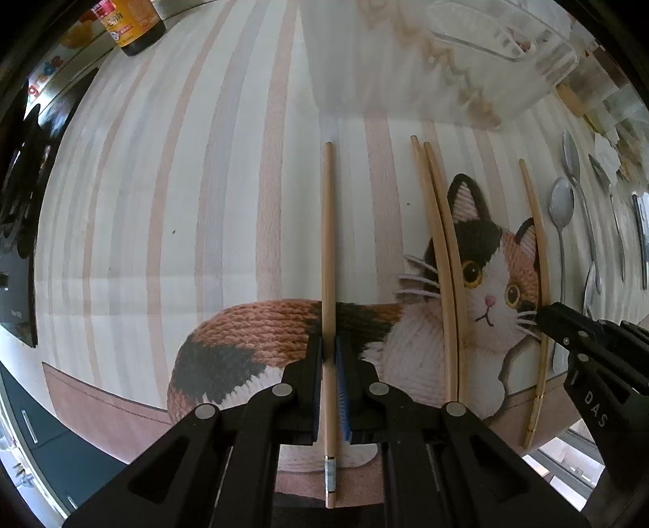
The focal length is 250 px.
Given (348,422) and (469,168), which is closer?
(348,422)

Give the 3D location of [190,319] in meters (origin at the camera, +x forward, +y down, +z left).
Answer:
(0.119, 0.023, 0.075)

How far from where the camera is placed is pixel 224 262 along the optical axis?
0.121 m

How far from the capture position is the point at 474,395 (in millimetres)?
119

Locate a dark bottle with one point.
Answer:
(134, 24)

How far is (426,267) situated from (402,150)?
0.068 m

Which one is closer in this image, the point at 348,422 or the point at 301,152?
the point at 348,422

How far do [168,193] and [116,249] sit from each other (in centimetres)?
5.4

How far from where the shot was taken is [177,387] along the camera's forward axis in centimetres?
11.7

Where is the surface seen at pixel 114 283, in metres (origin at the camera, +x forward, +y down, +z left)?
(0.119, 0.004, 0.140)

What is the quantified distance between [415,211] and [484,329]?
78 mm

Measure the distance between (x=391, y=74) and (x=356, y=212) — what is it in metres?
0.113

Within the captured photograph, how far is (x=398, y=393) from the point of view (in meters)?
0.073

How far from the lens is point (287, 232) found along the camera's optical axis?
0.122 meters

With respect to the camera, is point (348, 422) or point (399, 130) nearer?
point (348, 422)

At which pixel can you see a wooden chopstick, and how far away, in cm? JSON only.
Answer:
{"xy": [327, 243], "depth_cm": 12.0}

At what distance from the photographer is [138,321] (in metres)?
0.118

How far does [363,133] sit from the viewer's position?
125 millimetres

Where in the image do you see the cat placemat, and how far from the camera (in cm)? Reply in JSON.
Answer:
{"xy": [162, 202], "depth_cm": 12.1}

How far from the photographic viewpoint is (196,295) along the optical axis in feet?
0.392
